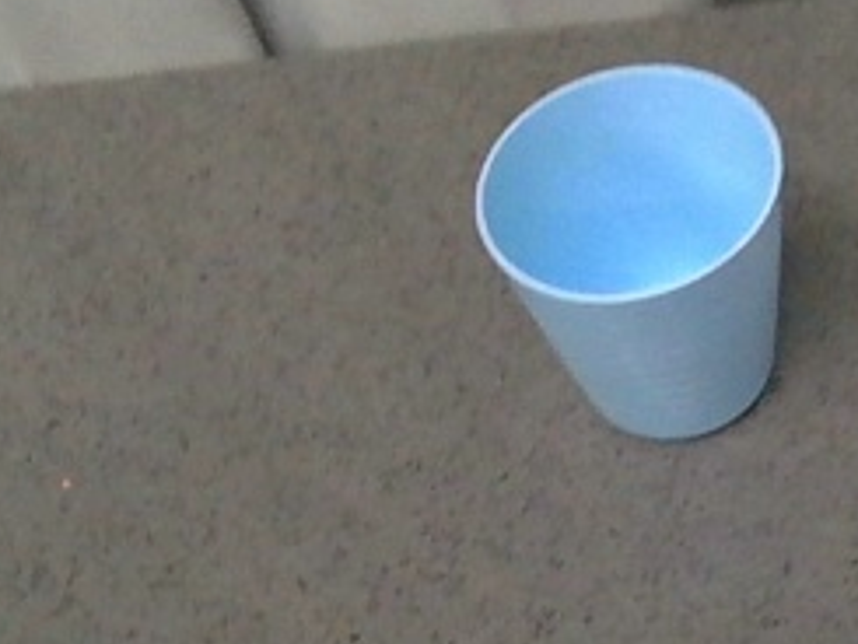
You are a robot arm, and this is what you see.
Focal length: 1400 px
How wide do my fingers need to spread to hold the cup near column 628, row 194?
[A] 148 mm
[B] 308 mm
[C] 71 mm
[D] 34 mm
[C]

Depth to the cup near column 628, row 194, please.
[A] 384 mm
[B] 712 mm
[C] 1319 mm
[A]

